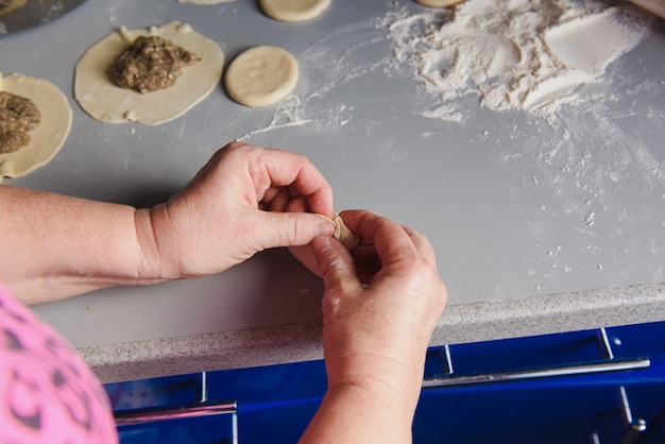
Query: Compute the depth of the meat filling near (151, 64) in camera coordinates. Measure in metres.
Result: The depth is 0.736 metres.
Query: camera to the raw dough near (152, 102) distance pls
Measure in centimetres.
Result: Around 73.9 centimetres.
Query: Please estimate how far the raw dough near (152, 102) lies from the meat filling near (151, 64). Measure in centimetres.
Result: Somewhere around 3.0 centimetres.
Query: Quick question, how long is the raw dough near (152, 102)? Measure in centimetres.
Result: 12.0 centimetres or so.
